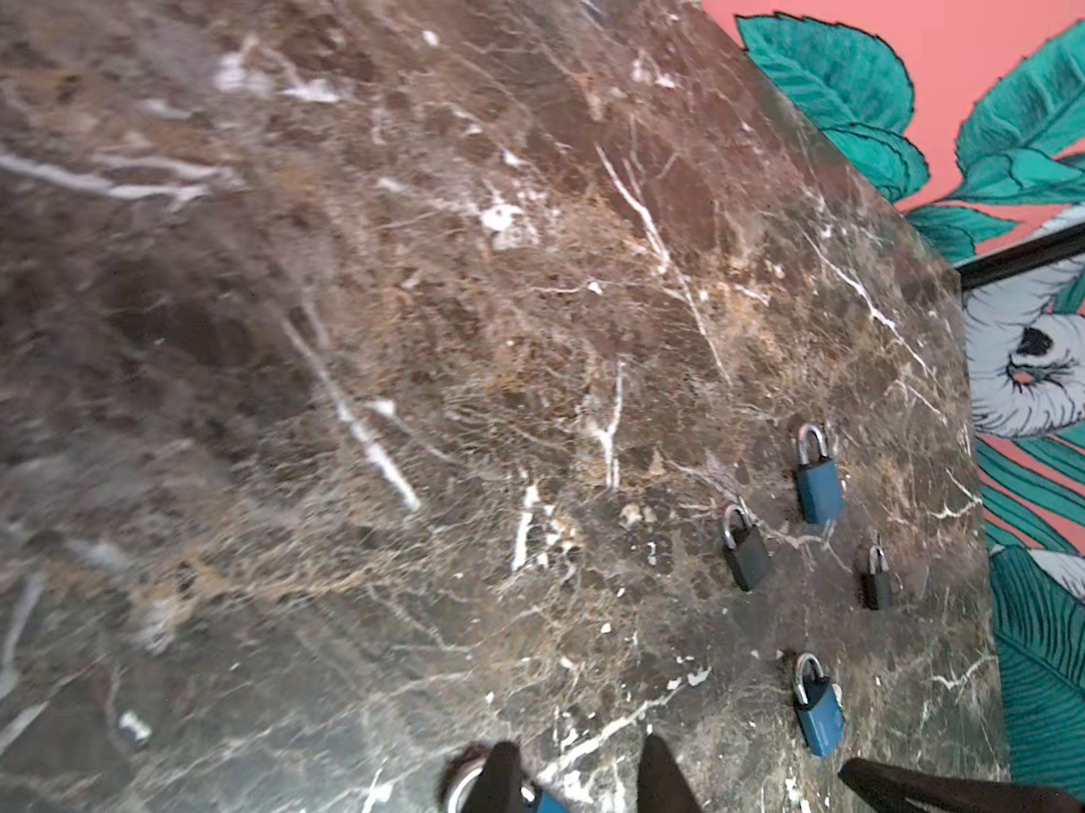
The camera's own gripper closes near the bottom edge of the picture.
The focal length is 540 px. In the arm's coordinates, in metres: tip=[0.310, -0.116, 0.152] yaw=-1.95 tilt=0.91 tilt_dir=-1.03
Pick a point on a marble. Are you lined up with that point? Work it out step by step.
Marble: at (342, 323)
Going straight down, the gripper lands at: (338, 674)
Gap right in the picture ≈ -0.010 m
Gap up in the picture ≈ 0.126 m
Picture right, in the arm's axes = (cos(yaw), sin(yaw)) = (cos(-1.95), sin(-1.95)) = (-0.370, -0.929)
Picture up, in the arm's axes = (-sin(yaw), cos(yaw)) = (0.929, -0.370)
Move = gap right × picture right + gap up × picture up = -0.010 × (-0.370, -0.929) + 0.126 × (0.929, -0.370) = (0.121, -0.037) m
Target = tip + move = (0.310, -0.116) + (0.121, -0.037) = (0.431, -0.153) m
Length of the move = √(0.121² + (-0.037)²) = 0.127 m
Lined up (within 0.02 m)? 0.127 ≥ 0.02, so no
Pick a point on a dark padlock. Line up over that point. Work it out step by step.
Dark padlock: at (744, 541)
Going straight down, the gripper lands at: (338, 674)
Gap right in the picture ≈ 0.241 m
Gap up in the picture ≈ 0.055 m
Picture right, in the arm's axes = (cos(yaw), sin(yaw)) = (cos(-1.95), sin(-1.95)) = (-0.370, -0.929)
Picture up, in the arm's axes = (-sin(yaw), cos(yaw)) = (0.929, -0.370)
Move = gap right × picture right + gap up × picture up = 0.241 × (-0.370, -0.929) + 0.055 × (0.929, -0.370) = (-0.038, -0.244) m
Target = tip + move = (0.310, -0.116) + (-0.038, -0.244) = (0.272, -0.360) m
Length of the move = √((-0.038)² + (-0.244)²) = 0.247 m
Lined up already (within 0.02 m)? 0.247 ≥ 0.02, so no
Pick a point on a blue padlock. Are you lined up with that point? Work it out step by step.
Blue padlock: at (819, 481)
Going straight down, the gripper lands at: (338, 674)
Gap right in the picture ≈ 0.332 m
Gap up in the picture ≈ 0.100 m
Picture right, in the arm's axes = (cos(yaw), sin(yaw)) = (cos(-1.95), sin(-1.95)) = (-0.370, -0.929)
Picture up, in the arm's axes = (-sin(yaw), cos(yaw)) = (0.929, -0.370)
Move = gap right × picture right + gap up × picture up = 0.332 × (-0.370, -0.929) + 0.100 × (0.929, -0.370) = (-0.030, -0.345) m
Target = tip + move = (0.310, -0.116) + (-0.030, -0.345) = (0.280, -0.461) m
Length of the move = √((-0.030)² + (-0.345)²) = 0.346 m
Lined up (within 0.02 m)? 0.346 ≥ 0.02, so no
